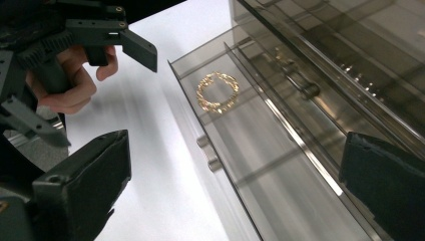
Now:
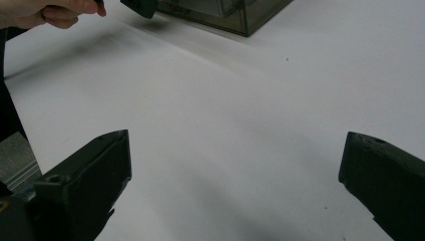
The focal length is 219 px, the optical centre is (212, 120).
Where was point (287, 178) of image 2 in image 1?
out of view
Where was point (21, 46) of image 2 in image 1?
hidden
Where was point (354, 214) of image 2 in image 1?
out of view
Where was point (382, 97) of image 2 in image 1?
out of view
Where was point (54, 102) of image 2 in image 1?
hidden
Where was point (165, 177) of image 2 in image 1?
out of view
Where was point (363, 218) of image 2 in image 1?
out of view
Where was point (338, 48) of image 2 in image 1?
out of view
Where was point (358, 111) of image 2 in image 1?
out of view
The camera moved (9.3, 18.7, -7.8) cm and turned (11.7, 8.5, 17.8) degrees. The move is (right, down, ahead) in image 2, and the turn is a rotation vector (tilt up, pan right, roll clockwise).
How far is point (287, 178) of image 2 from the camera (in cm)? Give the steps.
In image 1: out of view, so can't triangulate
Depth by eye ≈ 14.3 cm
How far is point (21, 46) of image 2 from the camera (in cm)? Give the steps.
In image 1: hidden, so can't triangulate
Depth by eye ≈ 42.3 cm
